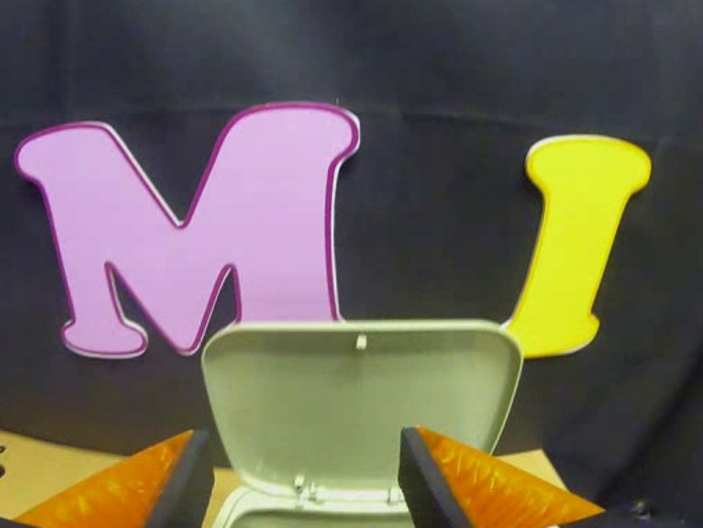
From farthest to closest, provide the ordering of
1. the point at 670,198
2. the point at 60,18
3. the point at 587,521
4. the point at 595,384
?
the point at 595,384
the point at 670,198
the point at 60,18
the point at 587,521

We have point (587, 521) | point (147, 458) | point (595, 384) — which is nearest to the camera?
point (587, 521)

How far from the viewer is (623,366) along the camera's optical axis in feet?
1.774

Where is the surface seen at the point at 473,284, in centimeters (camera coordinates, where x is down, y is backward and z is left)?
(2.5, -45.1, -12.9)

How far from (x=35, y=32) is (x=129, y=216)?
0.252m

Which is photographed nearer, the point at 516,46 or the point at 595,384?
the point at 516,46

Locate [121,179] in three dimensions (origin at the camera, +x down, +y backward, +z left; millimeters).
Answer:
(-90, -369, 215)

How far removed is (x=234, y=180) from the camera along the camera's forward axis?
14.99 inches

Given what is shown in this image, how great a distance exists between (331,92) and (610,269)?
38.0 centimetres

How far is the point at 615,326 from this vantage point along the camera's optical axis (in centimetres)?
50.0

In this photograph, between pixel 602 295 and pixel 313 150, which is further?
pixel 602 295

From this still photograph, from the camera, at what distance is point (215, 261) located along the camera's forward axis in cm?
41.2

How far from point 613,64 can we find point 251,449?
52.2 cm

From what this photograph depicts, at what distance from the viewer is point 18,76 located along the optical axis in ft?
1.032

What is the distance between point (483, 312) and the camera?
46.8 centimetres

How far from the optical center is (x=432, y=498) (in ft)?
0.337

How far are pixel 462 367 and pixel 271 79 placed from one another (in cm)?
30.1

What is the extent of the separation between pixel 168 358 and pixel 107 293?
0.113 meters

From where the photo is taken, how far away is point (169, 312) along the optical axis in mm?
435

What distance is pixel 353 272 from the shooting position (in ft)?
1.417

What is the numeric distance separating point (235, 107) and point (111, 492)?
1.155 feet

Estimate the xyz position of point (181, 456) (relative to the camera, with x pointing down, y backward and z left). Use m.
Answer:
(0.069, -0.119, 0.051)

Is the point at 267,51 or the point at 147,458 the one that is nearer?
the point at 147,458
